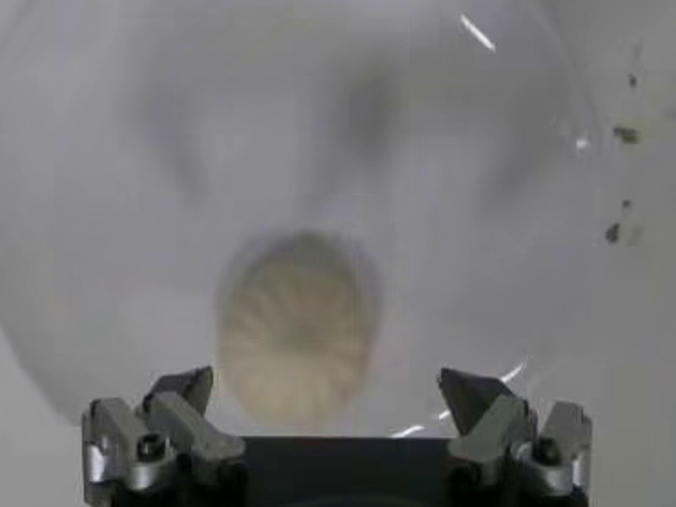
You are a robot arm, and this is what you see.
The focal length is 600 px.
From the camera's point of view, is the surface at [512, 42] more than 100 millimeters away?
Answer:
Yes.
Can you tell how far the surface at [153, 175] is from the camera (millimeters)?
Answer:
~304 millimeters.
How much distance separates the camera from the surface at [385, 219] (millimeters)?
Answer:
~322 millimeters.
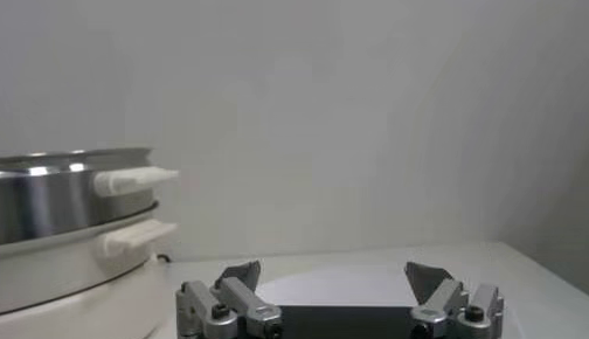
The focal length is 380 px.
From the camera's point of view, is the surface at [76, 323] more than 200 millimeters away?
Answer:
Yes.
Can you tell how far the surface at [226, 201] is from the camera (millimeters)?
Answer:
~742 millimeters.
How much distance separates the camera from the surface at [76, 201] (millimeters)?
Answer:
~362 millimeters.
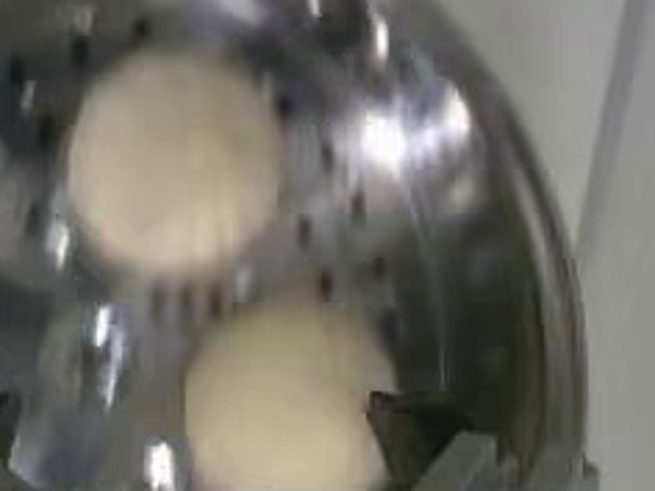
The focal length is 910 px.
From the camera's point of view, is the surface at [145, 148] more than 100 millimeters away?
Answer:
Yes.
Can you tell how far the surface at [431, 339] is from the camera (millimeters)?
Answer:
~362 millimeters.
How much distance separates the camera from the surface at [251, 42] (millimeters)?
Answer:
~335 millimeters.
